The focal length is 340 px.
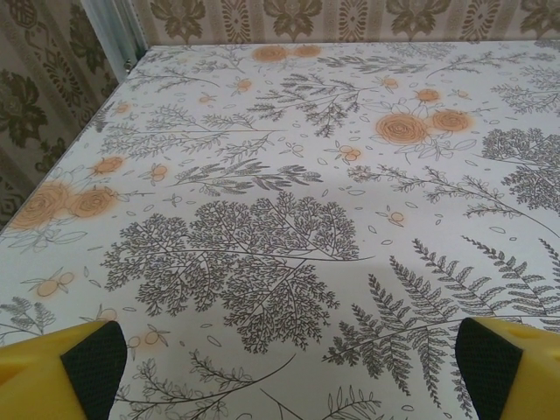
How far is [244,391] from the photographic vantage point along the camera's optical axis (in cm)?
15.8

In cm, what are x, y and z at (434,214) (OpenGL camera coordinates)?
(9.6, -0.3, -21.5)

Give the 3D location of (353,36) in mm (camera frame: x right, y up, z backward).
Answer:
(85, 211, -410)

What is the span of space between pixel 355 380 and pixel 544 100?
28.3cm

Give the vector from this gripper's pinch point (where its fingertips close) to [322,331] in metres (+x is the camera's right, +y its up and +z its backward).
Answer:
(0.018, -0.027, -0.080)

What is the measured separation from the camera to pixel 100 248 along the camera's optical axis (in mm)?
218

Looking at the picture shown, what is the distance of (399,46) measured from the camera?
0.362 metres

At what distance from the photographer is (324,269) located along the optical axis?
0.197 m

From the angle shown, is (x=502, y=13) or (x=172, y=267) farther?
(x=502, y=13)

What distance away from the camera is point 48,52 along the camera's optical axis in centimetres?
34.2

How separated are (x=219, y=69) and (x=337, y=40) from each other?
158mm

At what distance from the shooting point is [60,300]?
0.196 metres

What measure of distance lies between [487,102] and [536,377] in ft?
0.928

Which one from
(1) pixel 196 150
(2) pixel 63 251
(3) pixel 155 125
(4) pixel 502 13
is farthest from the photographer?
(4) pixel 502 13

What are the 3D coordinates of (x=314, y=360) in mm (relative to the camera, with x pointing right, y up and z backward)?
(15, -72, -164)

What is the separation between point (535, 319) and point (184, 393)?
6.93 inches

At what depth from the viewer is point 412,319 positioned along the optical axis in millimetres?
174

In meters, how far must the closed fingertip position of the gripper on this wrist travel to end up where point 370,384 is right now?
0.086

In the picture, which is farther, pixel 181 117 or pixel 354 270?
pixel 181 117

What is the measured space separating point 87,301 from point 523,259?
25.0 centimetres

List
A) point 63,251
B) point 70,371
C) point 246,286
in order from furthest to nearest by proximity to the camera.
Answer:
point 63,251, point 246,286, point 70,371

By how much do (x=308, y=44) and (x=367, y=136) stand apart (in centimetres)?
17.2

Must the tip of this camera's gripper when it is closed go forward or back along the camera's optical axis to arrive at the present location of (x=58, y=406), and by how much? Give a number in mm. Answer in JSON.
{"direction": "back", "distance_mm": 24}

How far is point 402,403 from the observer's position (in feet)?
0.491

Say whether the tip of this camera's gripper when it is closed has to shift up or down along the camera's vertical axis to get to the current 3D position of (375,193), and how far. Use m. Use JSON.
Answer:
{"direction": "up", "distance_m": 0.046}

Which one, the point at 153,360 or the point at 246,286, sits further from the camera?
the point at 246,286

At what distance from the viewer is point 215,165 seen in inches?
10.21
